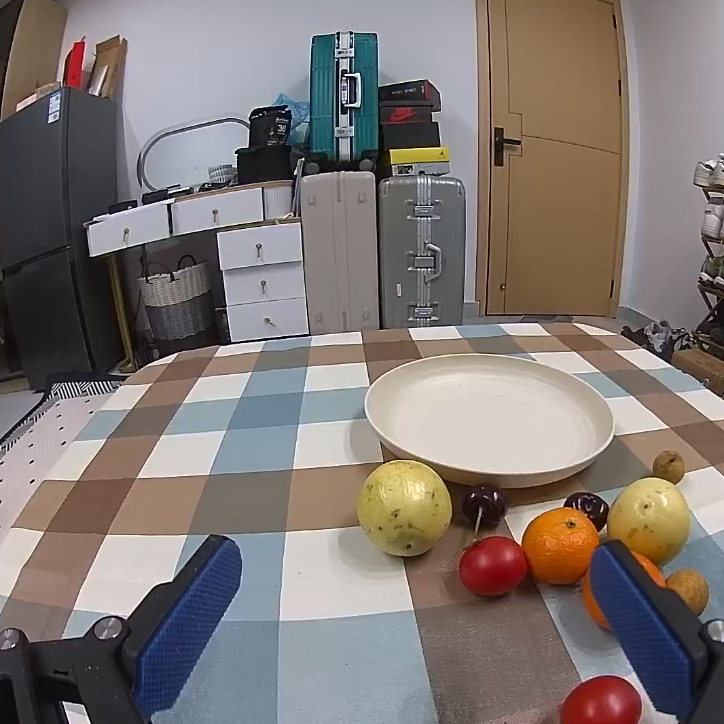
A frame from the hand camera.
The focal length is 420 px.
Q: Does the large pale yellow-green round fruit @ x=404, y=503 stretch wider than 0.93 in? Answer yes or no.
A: yes
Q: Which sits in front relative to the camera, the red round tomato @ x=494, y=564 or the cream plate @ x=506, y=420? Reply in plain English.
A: Of the red round tomato @ x=494, y=564 and the cream plate @ x=506, y=420, nearest the camera position is the red round tomato.
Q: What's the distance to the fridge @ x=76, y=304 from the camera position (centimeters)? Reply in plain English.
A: The z-distance from the camera to the fridge @ x=76, y=304 is 136.6 cm.
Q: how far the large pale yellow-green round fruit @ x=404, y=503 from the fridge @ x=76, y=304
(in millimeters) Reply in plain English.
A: The direct distance between the large pale yellow-green round fruit @ x=404, y=503 and the fridge @ x=76, y=304 works out to 1981 mm.
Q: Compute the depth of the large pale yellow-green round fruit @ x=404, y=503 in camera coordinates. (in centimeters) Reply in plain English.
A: Measured from the camera, the large pale yellow-green round fruit @ x=404, y=503 is 19.7 cm away.
